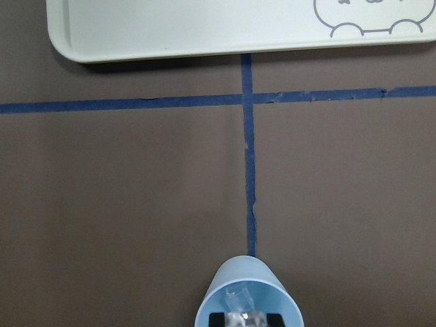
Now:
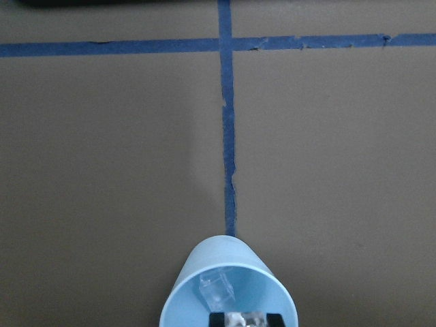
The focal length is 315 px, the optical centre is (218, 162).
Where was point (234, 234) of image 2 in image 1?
[255, 254]
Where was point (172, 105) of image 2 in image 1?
[204, 147]
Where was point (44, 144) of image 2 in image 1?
[103, 178]
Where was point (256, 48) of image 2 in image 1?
[272, 102]
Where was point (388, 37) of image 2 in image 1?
[385, 91]
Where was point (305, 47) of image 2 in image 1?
[313, 100]
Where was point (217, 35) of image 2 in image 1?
[241, 92]
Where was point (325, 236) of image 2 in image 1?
[333, 258]
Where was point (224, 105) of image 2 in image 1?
[246, 147]
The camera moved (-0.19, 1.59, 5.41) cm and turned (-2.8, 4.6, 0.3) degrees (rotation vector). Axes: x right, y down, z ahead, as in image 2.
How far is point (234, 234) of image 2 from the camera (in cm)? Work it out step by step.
Match in image 1: (255, 254)
Lens distortion: small
Without the rotation = (255, 254) rotated by (2.8, -4.6, -0.3) degrees = (230, 237)
Shift in x = 230 − 234 = -4 px, too small to triangulate
Depth ≈ 25.3 cm
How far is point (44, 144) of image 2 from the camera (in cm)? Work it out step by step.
Match in image 1: (103, 178)
Lens distortion: small
Without the rotation = (103, 178) rotated by (2.8, -4.6, -0.3) degrees = (74, 164)
Shift in x = 74 − 44 = 30 px
Pixels from centre = 74 − 218 = -144 px
Depth = (focal length × move right − pixels from centre × move ahead) ÷ shift = (315 × (-0.19) − (-144) × 5.41) ÷ 30 = (-59.85 − (-779.04)) ÷ 30 = 719.19 ÷ 30 = 24.0 cm
